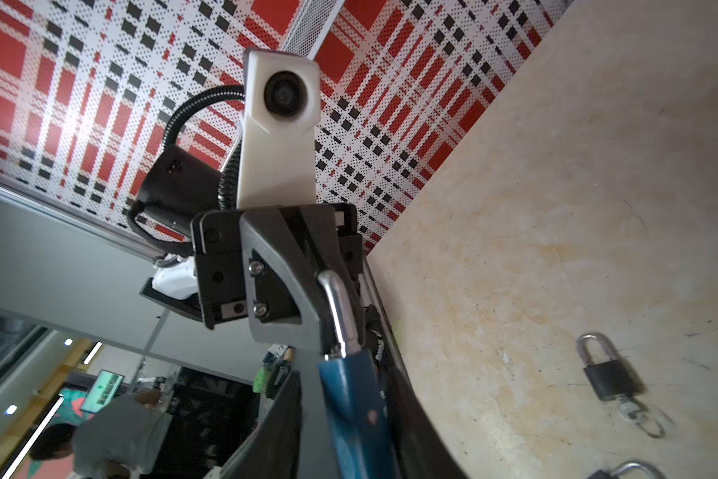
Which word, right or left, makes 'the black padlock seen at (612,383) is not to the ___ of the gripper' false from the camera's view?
right
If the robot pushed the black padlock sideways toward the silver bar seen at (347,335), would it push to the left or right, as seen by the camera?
left
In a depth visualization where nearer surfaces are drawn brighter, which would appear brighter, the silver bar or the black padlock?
the silver bar
